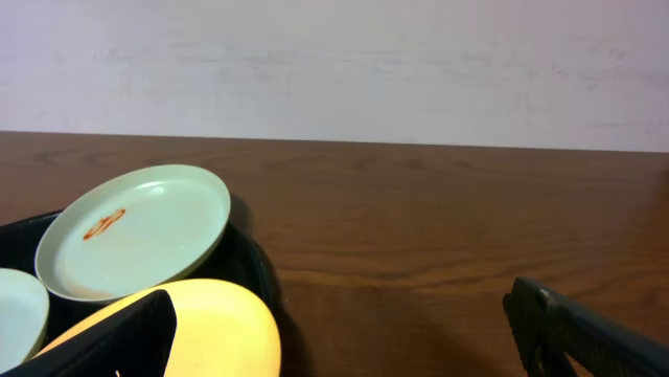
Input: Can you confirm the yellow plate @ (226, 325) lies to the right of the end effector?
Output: nope
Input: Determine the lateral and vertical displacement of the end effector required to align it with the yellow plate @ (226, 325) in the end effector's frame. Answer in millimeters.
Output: 79 mm to the left, then 127 mm down
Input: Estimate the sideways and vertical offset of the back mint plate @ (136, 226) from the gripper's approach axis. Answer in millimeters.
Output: 211 mm to the left, then 118 mm down
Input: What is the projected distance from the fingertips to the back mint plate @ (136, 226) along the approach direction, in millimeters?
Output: about 239 mm
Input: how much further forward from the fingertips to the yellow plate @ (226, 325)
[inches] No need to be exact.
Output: about 4 in
